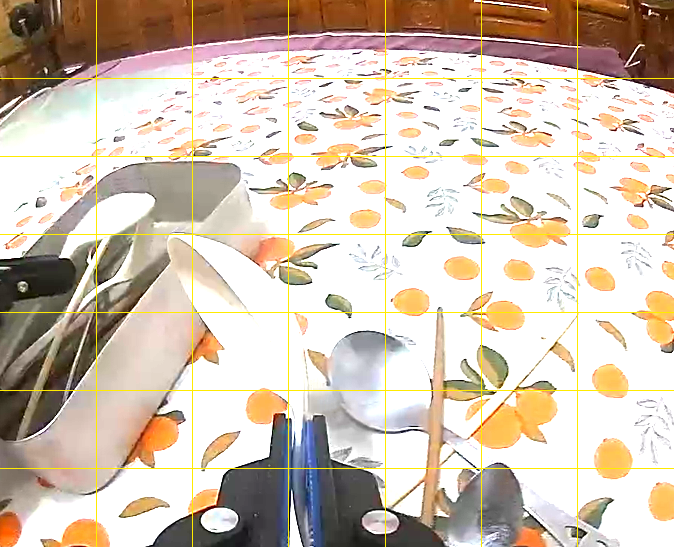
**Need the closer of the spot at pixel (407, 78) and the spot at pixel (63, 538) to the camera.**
spot at pixel (63, 538)

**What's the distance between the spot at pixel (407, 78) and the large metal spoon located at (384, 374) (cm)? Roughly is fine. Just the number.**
42

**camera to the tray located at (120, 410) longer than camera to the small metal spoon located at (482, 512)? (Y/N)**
Y

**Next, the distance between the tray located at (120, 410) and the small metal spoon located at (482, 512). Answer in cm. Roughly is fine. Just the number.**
16

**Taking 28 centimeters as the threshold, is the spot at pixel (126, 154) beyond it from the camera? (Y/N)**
Y

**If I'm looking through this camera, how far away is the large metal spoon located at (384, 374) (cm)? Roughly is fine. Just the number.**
20

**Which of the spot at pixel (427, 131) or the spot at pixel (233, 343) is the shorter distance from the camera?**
spot at pixel (233, 343)

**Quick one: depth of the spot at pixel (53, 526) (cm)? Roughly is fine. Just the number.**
16

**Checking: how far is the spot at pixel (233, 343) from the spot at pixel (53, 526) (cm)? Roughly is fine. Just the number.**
14

